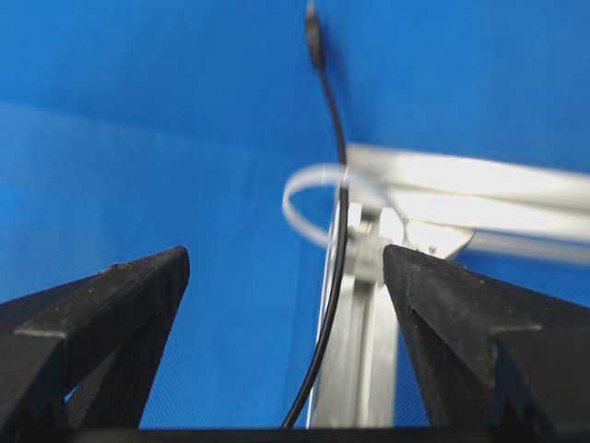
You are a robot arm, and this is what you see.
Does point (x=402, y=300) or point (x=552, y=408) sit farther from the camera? Point (x=402, y=300)
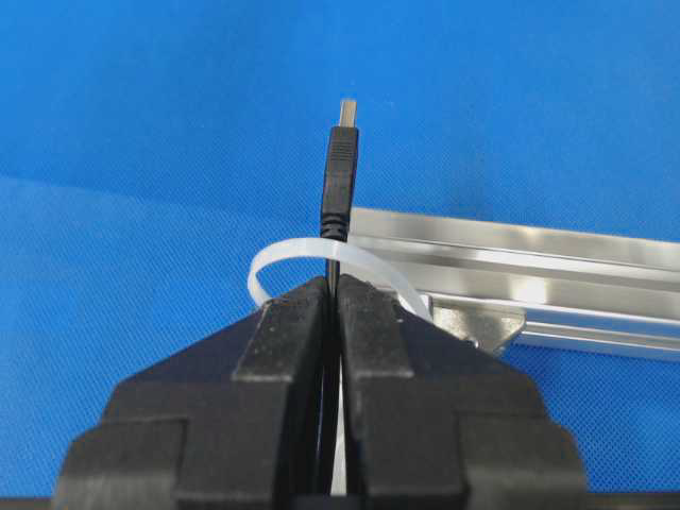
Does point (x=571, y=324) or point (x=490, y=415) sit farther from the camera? Point (x=571, y=324)
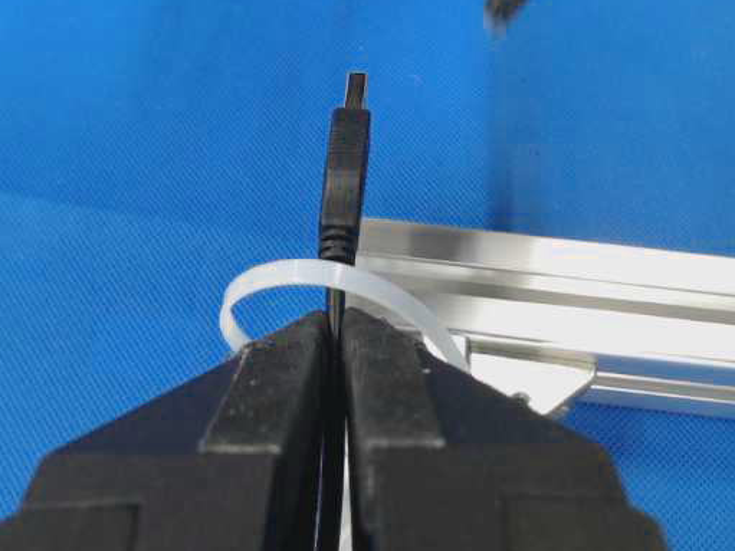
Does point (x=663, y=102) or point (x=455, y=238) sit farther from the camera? Point (x=663, y=102)
